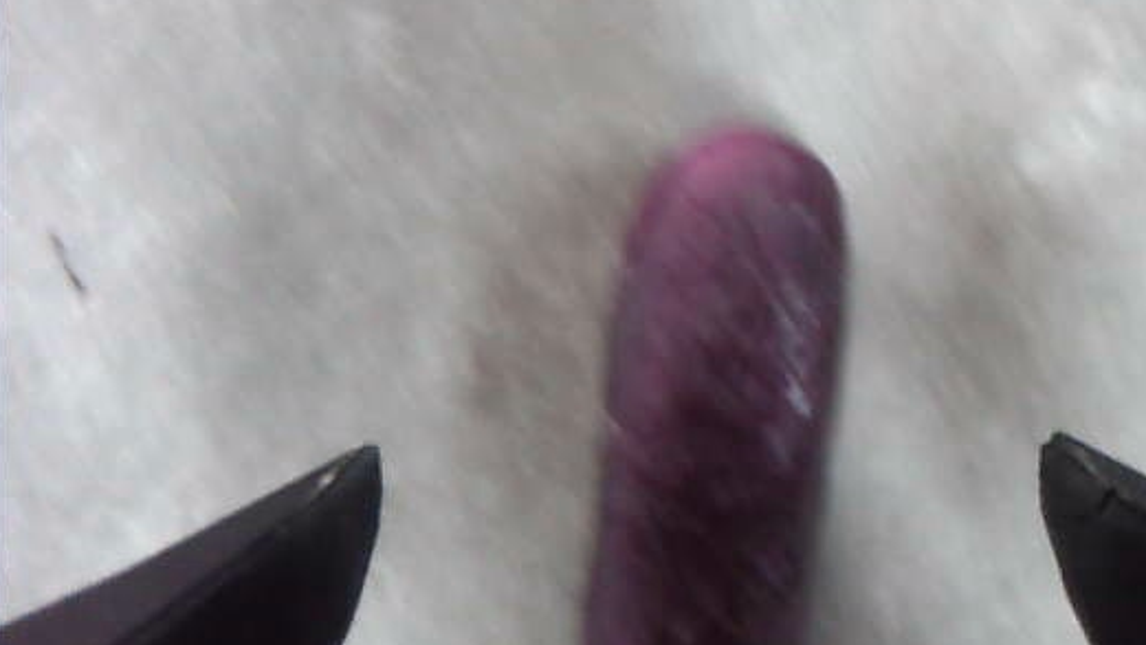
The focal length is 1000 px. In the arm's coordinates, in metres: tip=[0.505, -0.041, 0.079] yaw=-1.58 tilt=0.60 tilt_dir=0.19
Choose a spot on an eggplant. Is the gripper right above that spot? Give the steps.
Eggplant: at (715, 443)
Spot straight below the gripper: (737, 476)
Offset right in the image ≈ -0.003 m
Offset up in the image ≈ 0.005 m
Image right, in the arm's axes = (cos(yaw), sin(yaw)) = (cos(-1.58), sin(-1.58)) = (-0.009, -1.000)
Image up, in the arm's axes = (-sin(yaw), cos(yaw)) = (1.000, -0.009)
Move = offset right · image right + offset up · image up = -0.003 · (-0.009, -1.000) + 0.005 · (1.000, -0.009) = (0.005, 0.003) m
New position = tip + move = (0.505, -0.041) + (0.005, 0.003) = (0.510, -0.038) m
Distance to move = √(0.005² + 0.003²) = 0.006 m
Lined up (within 0.02 m)? 0.006 < 0.02, so yes
